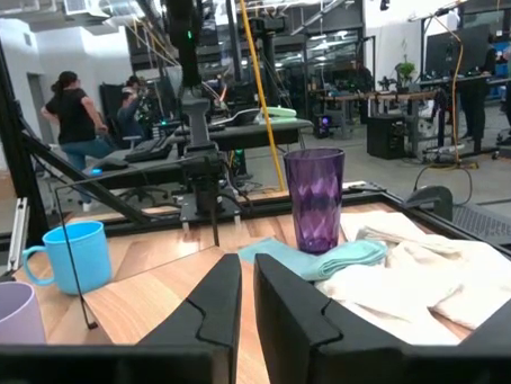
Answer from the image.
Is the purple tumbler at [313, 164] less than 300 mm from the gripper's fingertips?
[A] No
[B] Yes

[A]

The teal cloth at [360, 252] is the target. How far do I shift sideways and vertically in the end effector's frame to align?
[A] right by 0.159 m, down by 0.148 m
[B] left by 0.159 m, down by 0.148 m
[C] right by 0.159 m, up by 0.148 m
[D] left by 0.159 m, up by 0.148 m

[A]

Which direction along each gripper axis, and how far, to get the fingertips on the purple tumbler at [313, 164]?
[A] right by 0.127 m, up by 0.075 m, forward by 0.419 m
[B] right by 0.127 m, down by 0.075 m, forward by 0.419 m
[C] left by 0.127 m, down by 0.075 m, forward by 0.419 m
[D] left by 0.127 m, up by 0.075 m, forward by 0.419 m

[B]

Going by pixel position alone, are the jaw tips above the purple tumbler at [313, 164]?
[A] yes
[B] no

[B]

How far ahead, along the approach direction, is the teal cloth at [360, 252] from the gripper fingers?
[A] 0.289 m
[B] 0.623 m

[A]

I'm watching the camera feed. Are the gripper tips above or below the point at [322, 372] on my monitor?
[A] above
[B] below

[A]

